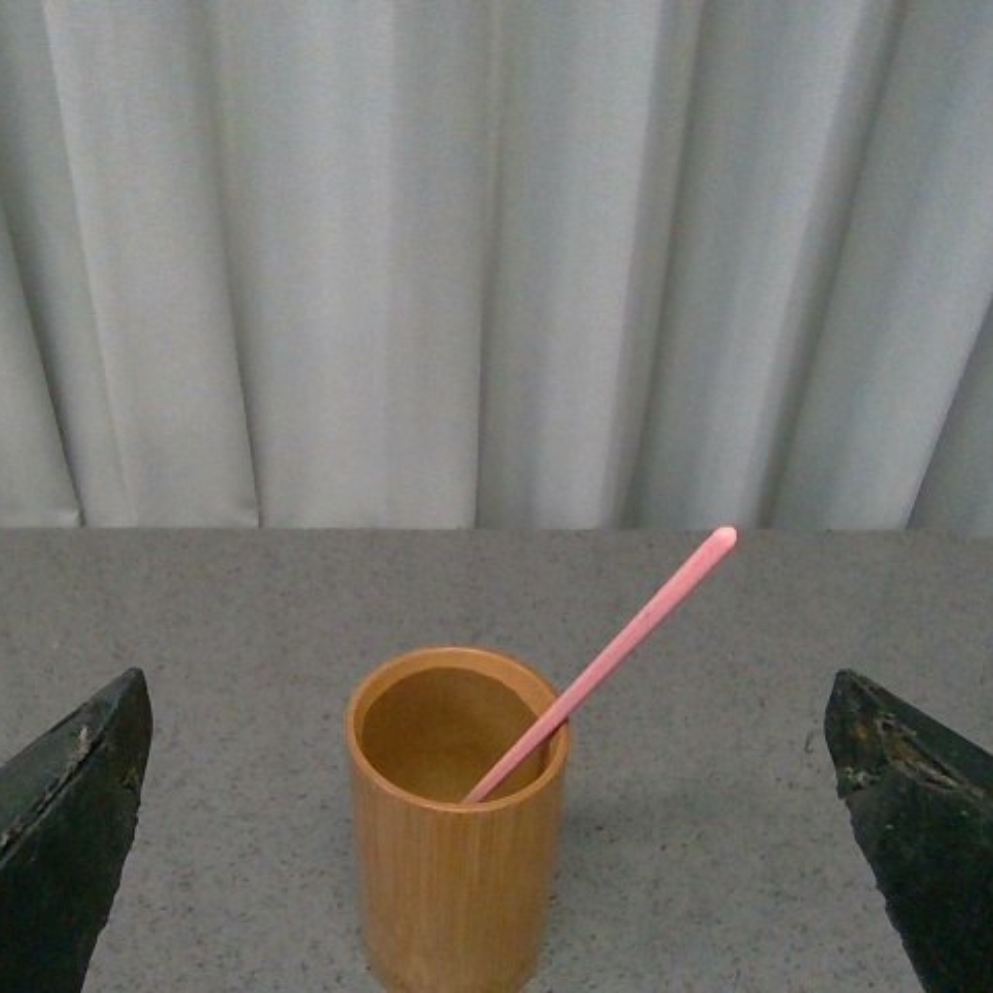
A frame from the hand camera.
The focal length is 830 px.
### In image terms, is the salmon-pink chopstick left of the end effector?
No.

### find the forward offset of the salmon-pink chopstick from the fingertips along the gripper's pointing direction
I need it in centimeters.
10.4 centimeters more.

